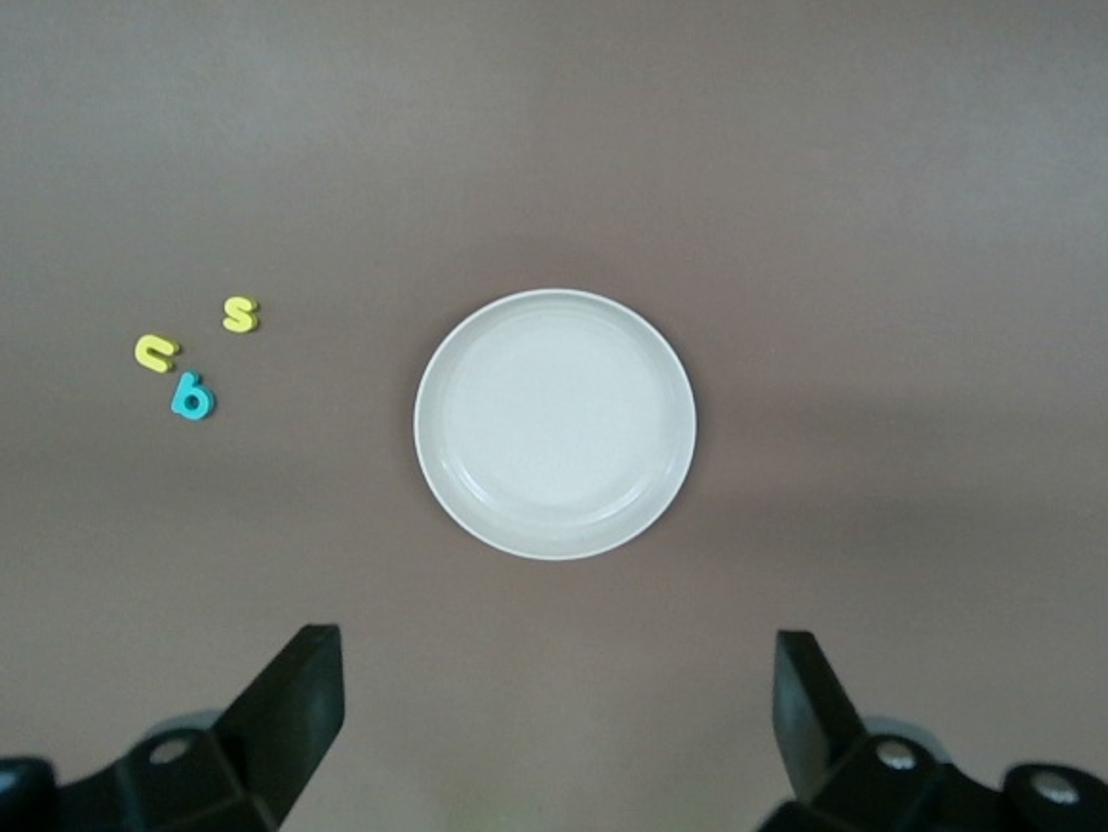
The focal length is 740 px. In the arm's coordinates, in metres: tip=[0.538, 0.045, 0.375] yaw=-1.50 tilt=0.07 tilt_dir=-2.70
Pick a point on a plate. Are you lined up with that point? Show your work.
Plate: pixel (556, 431)
Spot straight below the gripper: (579, 366)
Offset right in the picture ≈ -0.018 m
Offset up in the picture ≈ -0.049 m
Picture right, in the arm's axes = (cos(yaw), sin(yaw)) = (cos(-1.50), sin(-1.50)) = (0.071, -0.997)
Picture up, in the arm's axes = (-sin(yaw), cos(yaw)) = (0.997, 0.071)
Move = offset right × picture right + offset up × picture up = -0.018 × (0.071, -0.997) + (-0.049) × (0.997, 0.071) = (-0.050, 0.014) m
Target = tip + move = (0.538, 0.045) + (-0.050, 0.014) = (0.488, 0.059) m
Distance to move = √((-0.050)² + 0.014²) = 0.052 m
Lined up (within 0.02 m)? 0.052 ≥ 0.02, so no
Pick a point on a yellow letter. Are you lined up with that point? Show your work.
Yellow letter: pixel (238, 309)
Spot straight below the gripper: (579, 366)
Offset right in the picture ≈ -0.239 m
Offset up in the picture ≈ 0.045 m
Picture right, in the arm's axes = (cos(yaw), sin(yaw)) = (cos(-1.50), sin(-1.50)) = (0.071, -0.997)
Picture up, in the arm's axes = (-sin(yaw), cos(yaw)) = (0.997, 0.071)
Move = offset right × picture right + offset up × picture up = -0.239 × (0.071, -0.997) + 0.045 × (0.997, 0.071) = (0.028, 0.241) m
Target = tip + move = (0.538, 0.045) + (0.028, 0.241) = (0.566, 0.286) m
Distance to move = √(0.028² + 0.241²) = 0.243 m
Lined up (within 0.02 m)? 0.243 ≥ 0.02, so no
